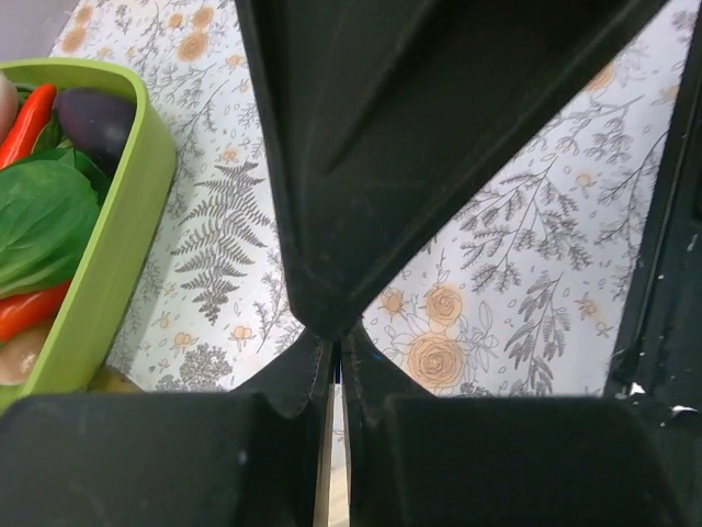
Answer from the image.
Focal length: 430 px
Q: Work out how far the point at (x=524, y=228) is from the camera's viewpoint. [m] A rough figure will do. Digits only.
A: 0.32
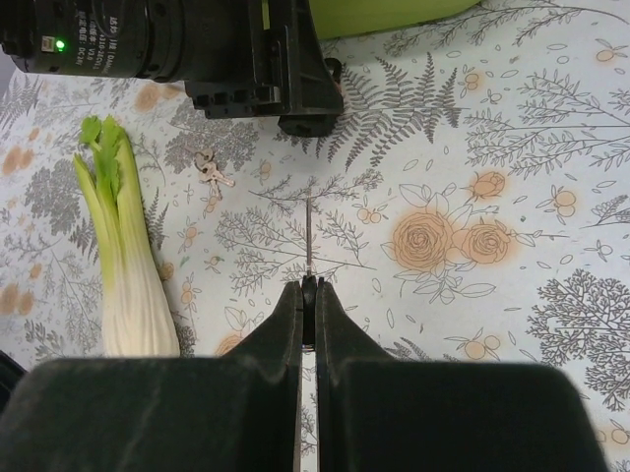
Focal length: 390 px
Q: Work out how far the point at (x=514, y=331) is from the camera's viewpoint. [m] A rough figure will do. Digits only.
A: 0.23
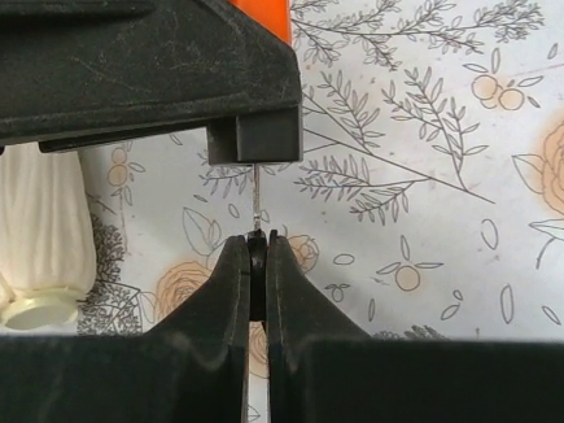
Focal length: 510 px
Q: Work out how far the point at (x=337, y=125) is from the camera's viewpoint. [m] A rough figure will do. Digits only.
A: 0.21
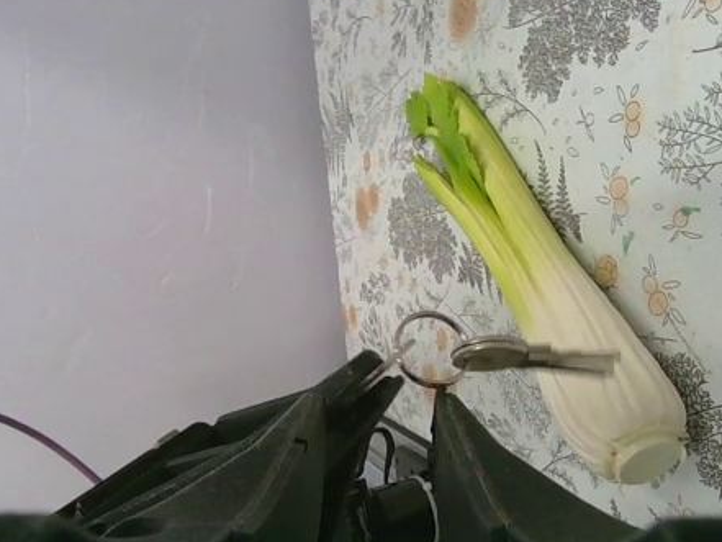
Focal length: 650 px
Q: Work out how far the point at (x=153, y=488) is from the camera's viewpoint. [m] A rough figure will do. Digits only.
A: 0.18
